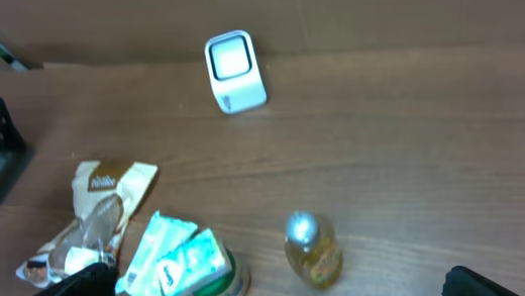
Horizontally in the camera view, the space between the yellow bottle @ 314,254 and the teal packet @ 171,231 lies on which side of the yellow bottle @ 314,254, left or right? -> Left
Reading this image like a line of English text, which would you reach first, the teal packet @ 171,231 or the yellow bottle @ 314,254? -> The teal packet
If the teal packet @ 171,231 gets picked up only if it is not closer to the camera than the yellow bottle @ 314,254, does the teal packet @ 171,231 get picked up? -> Yes
